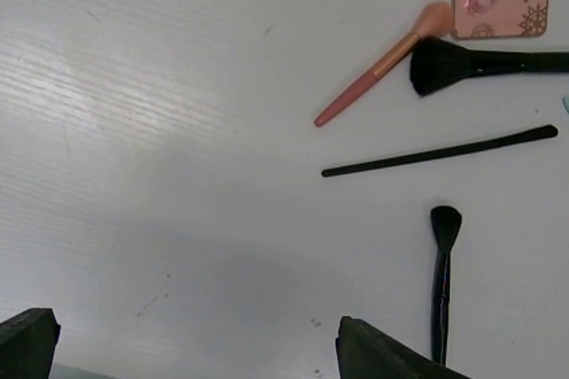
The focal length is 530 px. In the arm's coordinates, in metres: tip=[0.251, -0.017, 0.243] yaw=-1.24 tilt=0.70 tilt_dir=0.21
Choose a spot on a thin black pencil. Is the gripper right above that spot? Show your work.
Thin black pencil: at (542, 133)
Spot straight below the gripper: (175, 228)
Error right in the image ≈ 0.272 m
Error up in the image ≈ 0.071 m
Image right, in the arm's axes = (cos(yaw), sin(yaw)) = (cos(-1.24), sin(-1.24)) = (0.325, -0.946)
Image up, in the arm's axes = (-sin(yaw), cos(yaw)) = (0.946, 0.325)
Move = error right × image right + error up × image up = 0.272 × (0.325, -0.946) + 0.071 × (0.946, 0.325) = (0.156, -0.234) m
New position = tip + move = (0.251, -0.017) + (0.156, -0.234) = (0.407, -0.251) m
Length of the move = √(0.156² + (-0.234)²) = 0.281 m
Lined up (within 0.02 m)? 0.281 ≥ 0.02, so no
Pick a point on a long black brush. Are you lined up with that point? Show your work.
Long black brush: at (442, 63)
Spot straight below the gripper: (175, 228)
Error right in the image ≈ 0.186 m
Error up in the image ≈ 0.116 m
Image right, in the arm's axes = (cos(yaw), sin(yaw)) = (cos(-1.24), sin(-1.24)) = (0.325, -0.946)
Image up, in the arm's axes = (-sin(yaw), cos(yaw)) = (0.946, 0.325)
Move = error right × image right + error up × image up = 0.186 × (0.325, -0.946) + 0.116 × (0.946, 0.325) = (0.170, -0.138) m
New position = tip + move = (0.251, -0.017) + (0.170, -0.138) = (0.421, -0.155) m
Length of the move = √(0.170² + (-0.138)²) = 0.219 m
Lined up (within 0.02 m)? 0.219 ≥ 0.02, so no
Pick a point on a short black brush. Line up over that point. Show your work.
Short black brush: at (445, 214)
Spot straight below the gripper: (175, 228)
Error right in the image ≈ 0.199 m
Error up in the image ≈ 0.011 m
Image right, in the arm's axes = (cos(yaw), sin(yaw)) = (cos(-1.24), sin(-1.24)) = (0.325, -0.946)
Image up, in the arm's axes = (-sin(yaw), cos(yaw)) = (0.946, 0.325)
Move = error right × image right + error up × image up = 0.199 × (0.325, -0.946) + 0.011 × (0.946, 0.325) = (0.075, -0.185) m
New position = tip + move = (0.251, -0.017) + (0.075, -0.185) = (0.326, -0.202) m
Length of the move = √(0.075² + (-0.185)²) = 0.200 m
Already lined up (within 0.02 m)? 0.200 ≥ 0.02, so no
